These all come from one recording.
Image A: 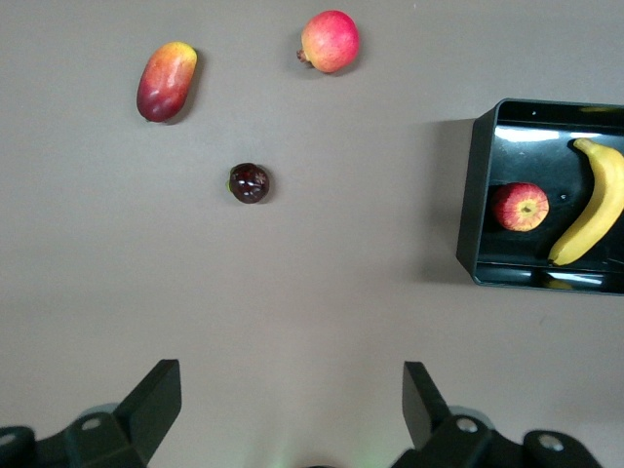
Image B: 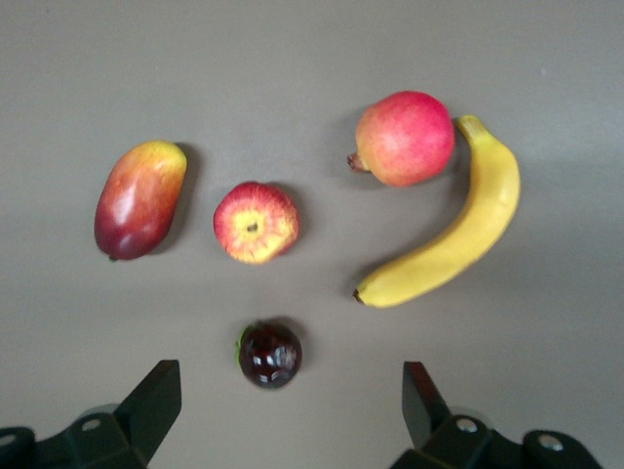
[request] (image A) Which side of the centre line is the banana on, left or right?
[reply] Right.
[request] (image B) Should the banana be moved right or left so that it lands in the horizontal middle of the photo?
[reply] Left.
